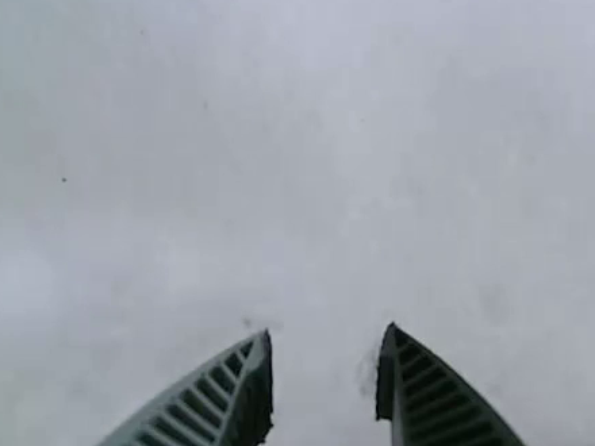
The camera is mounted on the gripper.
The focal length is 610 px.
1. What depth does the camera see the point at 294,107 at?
16 centimetres
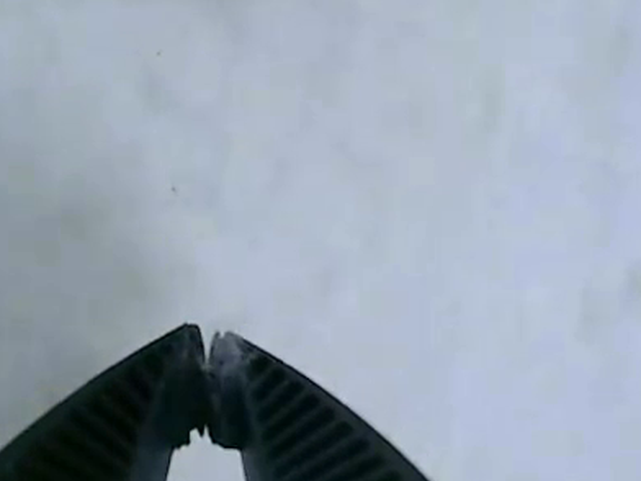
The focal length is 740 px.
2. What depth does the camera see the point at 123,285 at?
13 centimetres
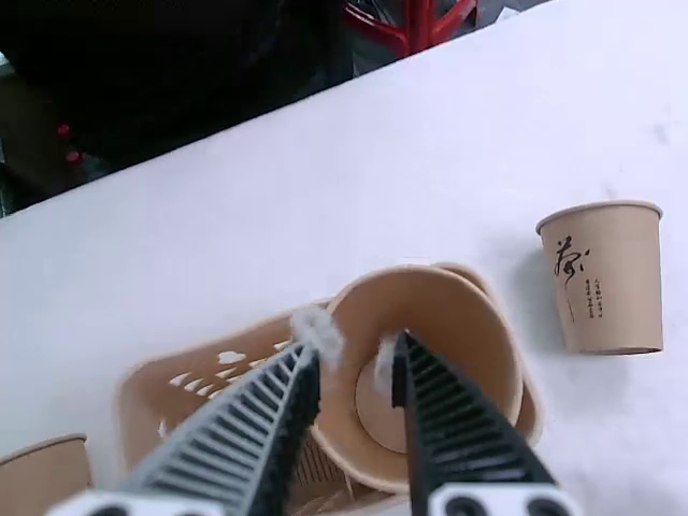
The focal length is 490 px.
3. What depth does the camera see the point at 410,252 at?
36 centimetres
